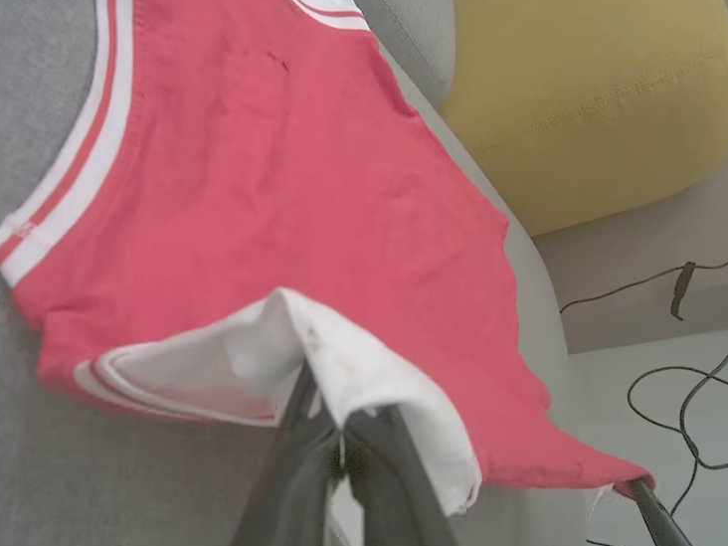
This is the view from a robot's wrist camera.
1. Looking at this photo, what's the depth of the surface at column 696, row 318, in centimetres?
85.7 cm
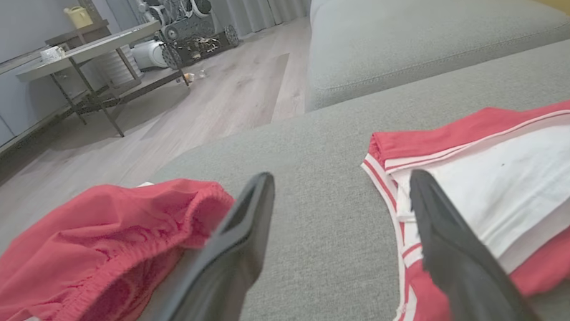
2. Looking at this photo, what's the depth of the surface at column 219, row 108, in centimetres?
187.8 cm
